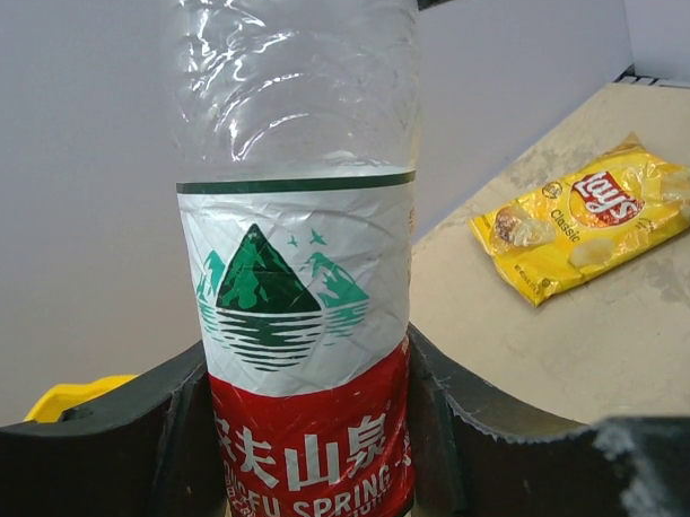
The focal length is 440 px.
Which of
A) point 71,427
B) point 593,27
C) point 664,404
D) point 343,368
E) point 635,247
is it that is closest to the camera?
point 71,427

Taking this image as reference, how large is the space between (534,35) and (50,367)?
82.6cm

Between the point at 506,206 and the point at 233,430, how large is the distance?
564mm

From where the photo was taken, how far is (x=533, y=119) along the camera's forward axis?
69.9 cm

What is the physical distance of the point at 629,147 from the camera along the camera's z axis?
52.0cm

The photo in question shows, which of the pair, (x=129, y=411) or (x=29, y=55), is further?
(x=29, y=55)

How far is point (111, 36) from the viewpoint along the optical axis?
45.5cm

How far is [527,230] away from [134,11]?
51.6 cm

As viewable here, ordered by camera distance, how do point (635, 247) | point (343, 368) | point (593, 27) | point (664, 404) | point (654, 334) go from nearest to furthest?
1. point (343, 368)
2. point (664, 404)
3. point (654, 334)
4. point (635, 247)
5. point (593, 27)

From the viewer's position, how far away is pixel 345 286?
0.276ft

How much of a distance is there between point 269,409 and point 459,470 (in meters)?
0.037

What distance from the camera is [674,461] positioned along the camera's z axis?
0.031m

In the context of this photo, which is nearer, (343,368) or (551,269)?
(343,368)

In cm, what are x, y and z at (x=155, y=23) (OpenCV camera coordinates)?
(-20.2, -25.1, 46.4)

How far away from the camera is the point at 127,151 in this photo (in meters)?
0.511

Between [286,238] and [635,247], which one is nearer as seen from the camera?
[286,238]

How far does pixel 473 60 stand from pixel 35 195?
1.931 ft

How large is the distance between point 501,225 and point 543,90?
0.864ft

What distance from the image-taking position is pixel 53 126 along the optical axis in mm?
472

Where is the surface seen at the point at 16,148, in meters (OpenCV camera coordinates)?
(-0.353, -0.118, 0.469)

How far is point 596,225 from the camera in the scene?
0.514 metres

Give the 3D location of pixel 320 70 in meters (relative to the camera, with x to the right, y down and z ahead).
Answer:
(-0.004, -0.034, 0.079)

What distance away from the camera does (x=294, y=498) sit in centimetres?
8.9
